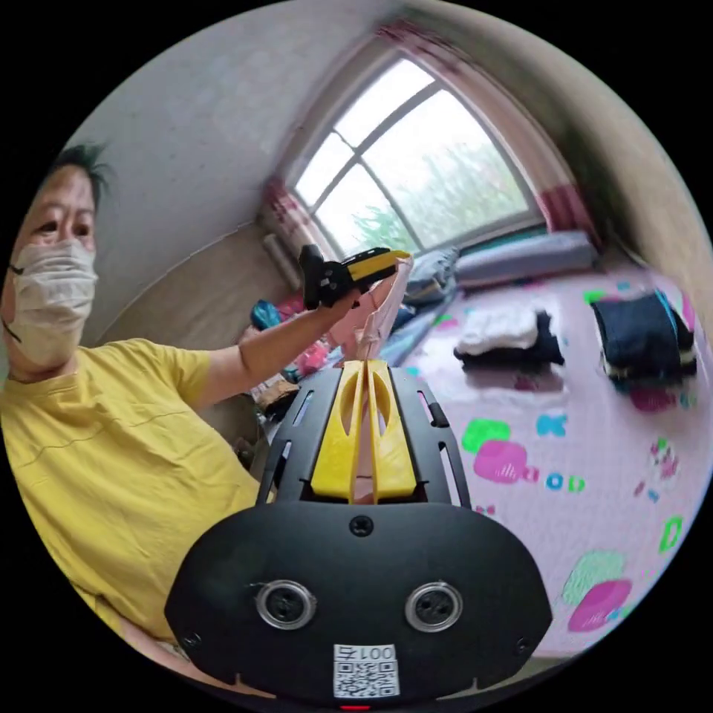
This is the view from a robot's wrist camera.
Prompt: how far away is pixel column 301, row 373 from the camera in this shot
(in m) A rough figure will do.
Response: Somewhere near 1.9 m.

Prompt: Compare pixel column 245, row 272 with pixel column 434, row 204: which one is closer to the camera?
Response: That would be pixel column 434, row 204.

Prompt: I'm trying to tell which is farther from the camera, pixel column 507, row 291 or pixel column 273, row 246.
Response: Pixel column 273, row 246 sits farther back.

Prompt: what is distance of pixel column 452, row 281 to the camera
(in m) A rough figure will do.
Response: The depth is 1.4 m.

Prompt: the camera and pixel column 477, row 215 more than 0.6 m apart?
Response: yes

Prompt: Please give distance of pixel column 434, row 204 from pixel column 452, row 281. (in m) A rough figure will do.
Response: 0.9 m or so.

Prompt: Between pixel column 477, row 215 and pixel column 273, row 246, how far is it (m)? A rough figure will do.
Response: Roughly 2.7 m in a straight line.

